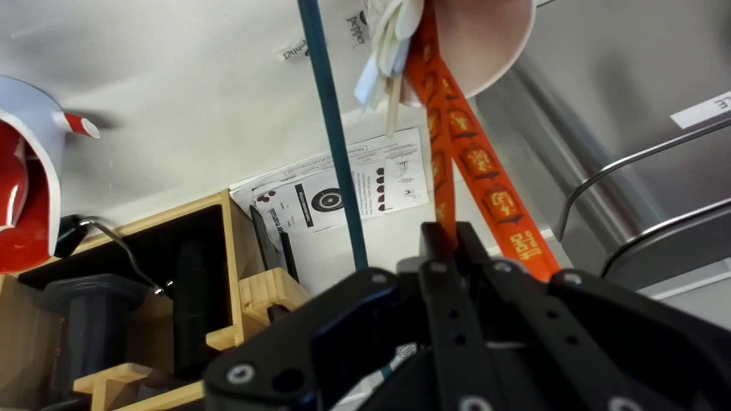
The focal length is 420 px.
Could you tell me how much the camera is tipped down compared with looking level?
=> ~35°
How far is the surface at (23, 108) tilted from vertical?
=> ~4°
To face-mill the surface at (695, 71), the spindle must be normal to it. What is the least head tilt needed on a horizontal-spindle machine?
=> ~1°
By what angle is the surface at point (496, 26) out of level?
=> ~62°
